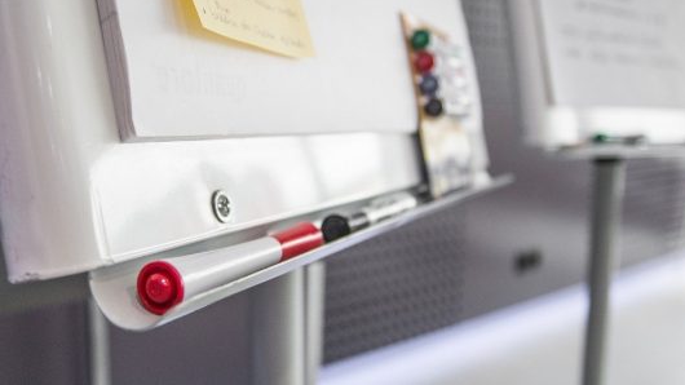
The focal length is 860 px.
Q: how wide the red marker pen at (219, 266) is (inches)?
A: 0.7 inches
Q: Of the two, the red marker pen at (219, 266) and the black marker pen at (367, 216), which is closest to the camera?
A: the red marker pen
